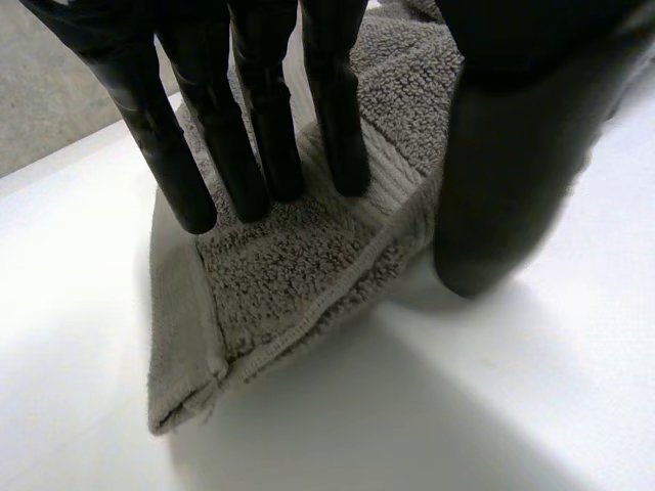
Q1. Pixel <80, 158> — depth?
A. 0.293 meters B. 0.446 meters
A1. B. 0.446 meters

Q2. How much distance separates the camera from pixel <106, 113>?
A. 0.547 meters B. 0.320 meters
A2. A. 0.547 meters

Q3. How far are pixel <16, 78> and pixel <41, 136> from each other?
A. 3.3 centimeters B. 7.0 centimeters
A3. B. 7.0 centimeters

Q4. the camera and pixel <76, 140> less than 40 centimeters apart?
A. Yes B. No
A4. B. No

